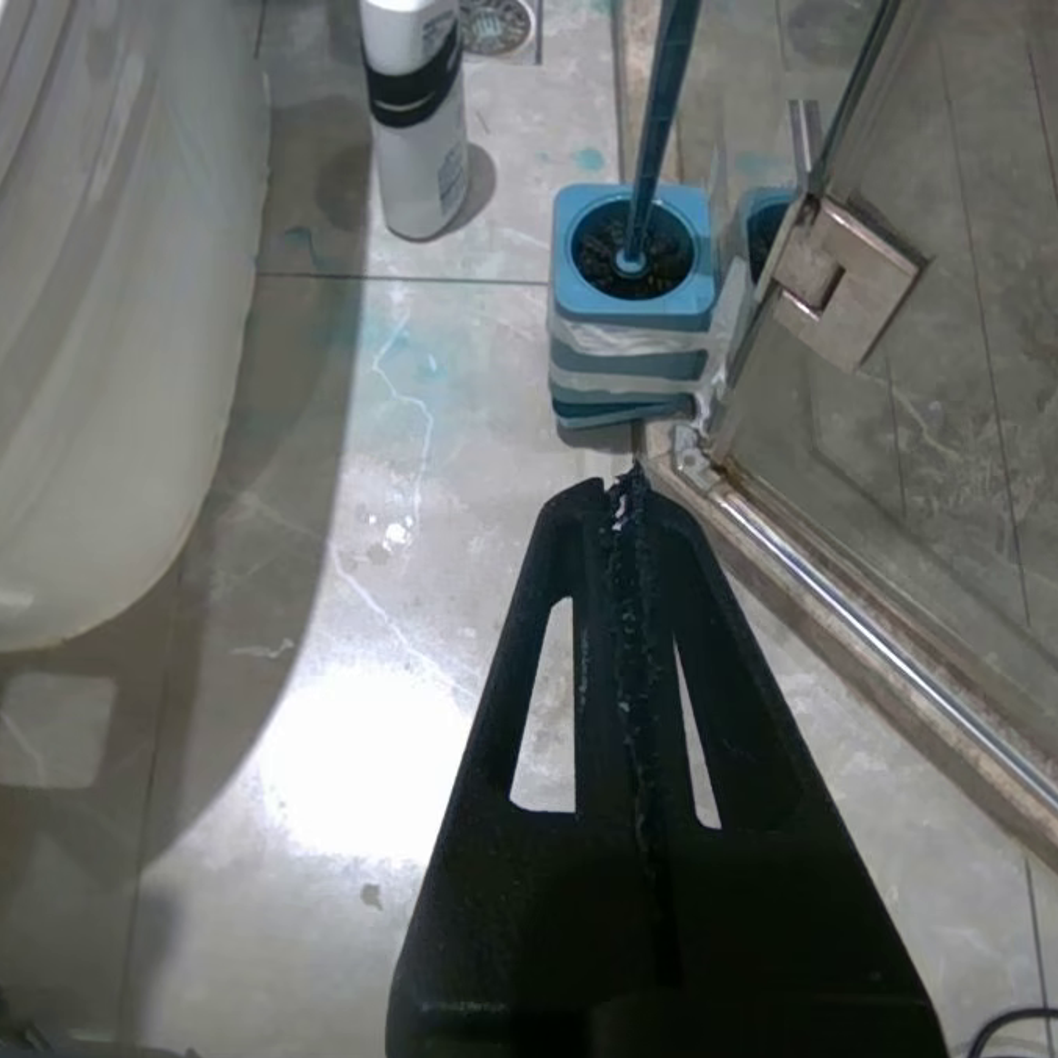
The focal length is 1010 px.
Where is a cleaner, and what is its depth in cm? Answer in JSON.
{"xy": [423, 57], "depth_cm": 65.4}
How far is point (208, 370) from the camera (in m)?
0.78
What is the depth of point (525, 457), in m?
0.76
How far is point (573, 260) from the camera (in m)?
0.63
